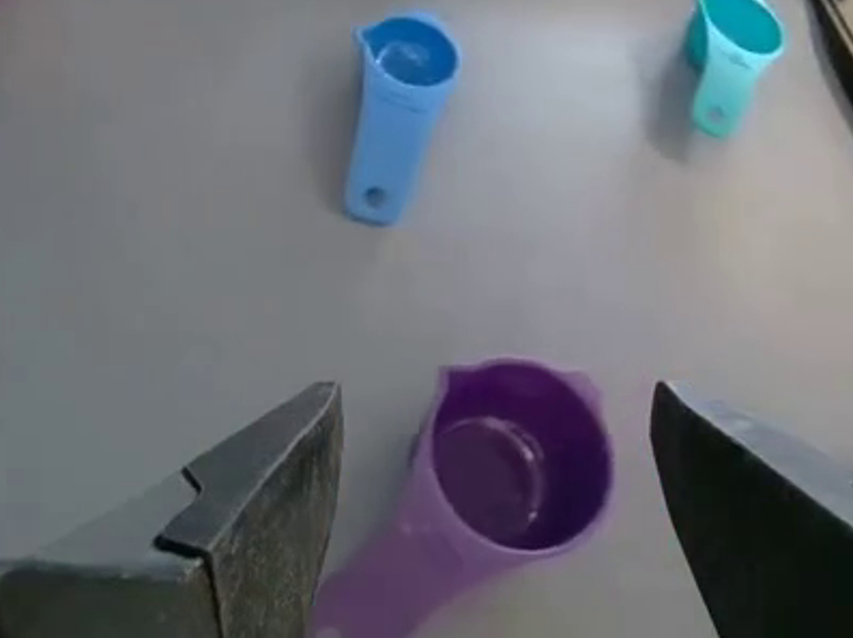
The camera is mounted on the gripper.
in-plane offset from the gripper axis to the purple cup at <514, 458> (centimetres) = 2 to the right, 11 down
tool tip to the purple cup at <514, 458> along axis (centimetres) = 16
